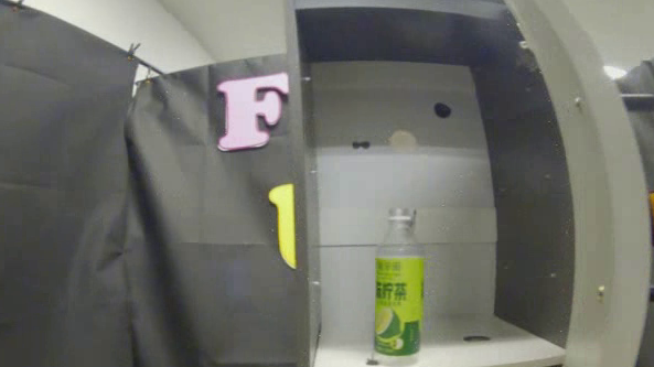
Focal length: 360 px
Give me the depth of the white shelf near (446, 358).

Depth: 41.5 cm.

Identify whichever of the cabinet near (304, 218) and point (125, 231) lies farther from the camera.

I'd go with point (125, 231).

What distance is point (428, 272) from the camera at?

Maybe 66.4 cm.

